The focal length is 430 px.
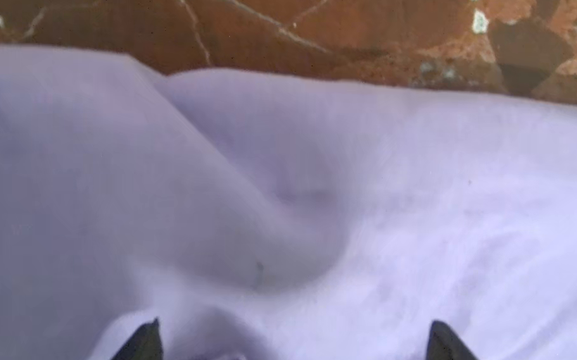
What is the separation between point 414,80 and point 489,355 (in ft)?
0.306

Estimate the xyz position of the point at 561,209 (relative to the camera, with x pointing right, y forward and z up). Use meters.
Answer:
(0.089, 0.140, -0.008)

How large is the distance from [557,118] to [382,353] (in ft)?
0.279

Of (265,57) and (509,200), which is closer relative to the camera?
(265,57)

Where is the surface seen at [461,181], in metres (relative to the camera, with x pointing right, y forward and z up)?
(0.050, 0.125, 0.000)

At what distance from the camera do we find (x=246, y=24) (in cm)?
10.6

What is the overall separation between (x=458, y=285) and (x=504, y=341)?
30mm

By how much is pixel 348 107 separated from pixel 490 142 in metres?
0.044

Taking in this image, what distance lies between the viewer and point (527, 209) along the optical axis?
0.448 ft

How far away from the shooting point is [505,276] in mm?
146

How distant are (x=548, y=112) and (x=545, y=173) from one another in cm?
1.8

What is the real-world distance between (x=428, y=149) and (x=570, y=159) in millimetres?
49

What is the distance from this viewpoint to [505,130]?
0.121 m

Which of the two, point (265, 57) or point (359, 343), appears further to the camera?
point (359, 343)

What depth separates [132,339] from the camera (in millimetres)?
93

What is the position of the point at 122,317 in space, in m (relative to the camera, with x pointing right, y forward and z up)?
(-0.042, 0.115, -0.031)

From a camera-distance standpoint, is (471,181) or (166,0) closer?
(166,0)

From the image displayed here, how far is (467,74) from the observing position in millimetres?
126

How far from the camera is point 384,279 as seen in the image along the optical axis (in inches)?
5.21

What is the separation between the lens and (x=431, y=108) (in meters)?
0.115

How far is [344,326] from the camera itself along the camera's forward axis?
13.2 centimetres
